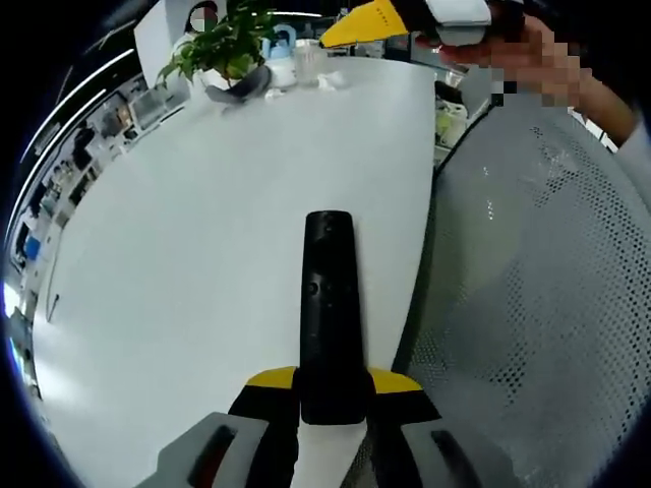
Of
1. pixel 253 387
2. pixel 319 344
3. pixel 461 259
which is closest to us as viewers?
pixel 253 387

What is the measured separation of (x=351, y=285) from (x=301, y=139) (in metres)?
0.233

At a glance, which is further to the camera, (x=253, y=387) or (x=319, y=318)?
(x=319, y=318)

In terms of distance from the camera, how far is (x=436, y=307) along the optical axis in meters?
0.150

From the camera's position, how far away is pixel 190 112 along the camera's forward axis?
17.90 inches

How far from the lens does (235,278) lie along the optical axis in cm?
16.1

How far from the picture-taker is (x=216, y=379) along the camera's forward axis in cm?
12.1

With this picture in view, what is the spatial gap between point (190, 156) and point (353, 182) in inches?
11.61

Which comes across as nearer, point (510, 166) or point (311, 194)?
point (510, 166)

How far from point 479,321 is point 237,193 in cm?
25.5

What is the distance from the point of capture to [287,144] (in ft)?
0.835

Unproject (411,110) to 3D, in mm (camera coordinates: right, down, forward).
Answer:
(144, -294, 323)

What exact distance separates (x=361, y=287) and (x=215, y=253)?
5.20 inches

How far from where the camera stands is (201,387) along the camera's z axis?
4.58 inches

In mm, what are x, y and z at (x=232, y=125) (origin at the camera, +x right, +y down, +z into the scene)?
(-202, -263, 317)

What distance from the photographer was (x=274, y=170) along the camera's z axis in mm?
226

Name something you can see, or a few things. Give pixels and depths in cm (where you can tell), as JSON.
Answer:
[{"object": "white worktop", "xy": [204, 234], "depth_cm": 18.5}, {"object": "potted plant", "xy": [229, 56]}, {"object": "clear bottle", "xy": [308, 63]}, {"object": "black remote control", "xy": [330, 305], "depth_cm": 11.9}]

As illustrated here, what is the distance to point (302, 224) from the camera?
0.185 m
